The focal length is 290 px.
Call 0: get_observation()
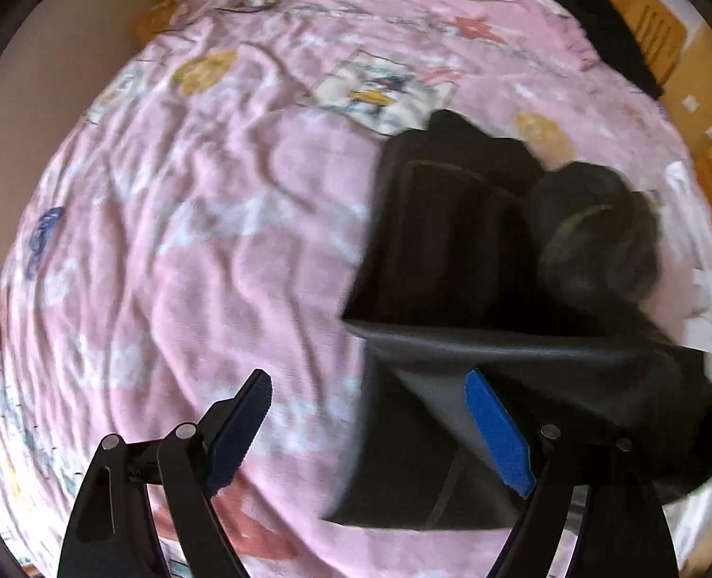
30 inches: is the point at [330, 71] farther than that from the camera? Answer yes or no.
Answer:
no
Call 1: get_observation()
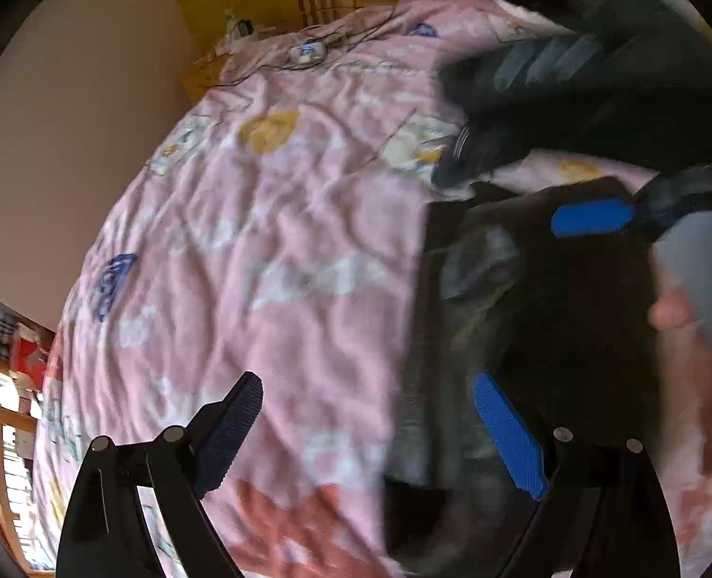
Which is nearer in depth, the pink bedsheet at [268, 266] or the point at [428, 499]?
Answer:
Looks like the point at [428, 499].
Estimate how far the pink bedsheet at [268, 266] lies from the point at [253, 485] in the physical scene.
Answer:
~9.0 inches
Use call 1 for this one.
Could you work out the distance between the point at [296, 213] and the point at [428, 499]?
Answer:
Around 12.9 inches.
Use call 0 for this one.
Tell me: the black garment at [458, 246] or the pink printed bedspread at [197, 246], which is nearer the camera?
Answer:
The black garment is nearer.
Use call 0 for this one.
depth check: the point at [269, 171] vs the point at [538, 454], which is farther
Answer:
The point at [269, 171] is the farther one.
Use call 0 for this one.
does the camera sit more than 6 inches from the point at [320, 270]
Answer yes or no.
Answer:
yes
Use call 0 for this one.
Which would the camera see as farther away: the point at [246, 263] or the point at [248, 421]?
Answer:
I think the point at [246, 263].
